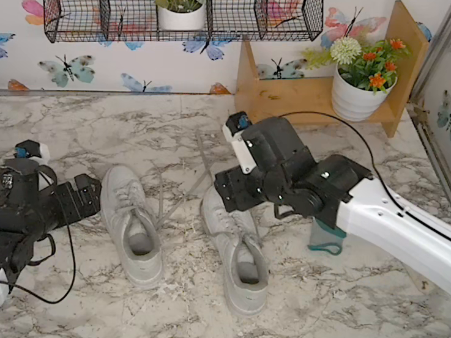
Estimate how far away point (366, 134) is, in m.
1.153
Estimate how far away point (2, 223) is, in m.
0.609
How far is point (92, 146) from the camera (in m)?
1.122
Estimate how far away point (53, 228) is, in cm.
70.9
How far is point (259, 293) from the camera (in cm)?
78.5
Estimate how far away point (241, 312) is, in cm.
83.6
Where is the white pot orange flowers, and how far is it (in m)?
(364, 73), 0.999 m
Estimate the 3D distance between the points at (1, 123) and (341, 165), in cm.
88.3
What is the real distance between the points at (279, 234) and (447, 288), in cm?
50.4
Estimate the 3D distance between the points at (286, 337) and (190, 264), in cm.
22.3
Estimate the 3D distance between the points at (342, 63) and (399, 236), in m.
0.596
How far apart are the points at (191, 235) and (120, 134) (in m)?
0.324
